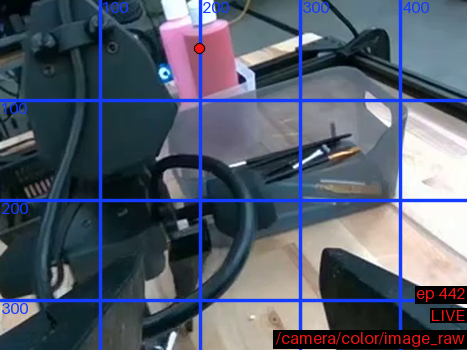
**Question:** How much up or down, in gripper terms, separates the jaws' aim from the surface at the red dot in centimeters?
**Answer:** up: 4.0

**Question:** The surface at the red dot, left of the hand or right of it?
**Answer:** left

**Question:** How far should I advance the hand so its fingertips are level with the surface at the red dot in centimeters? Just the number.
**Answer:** 40.6

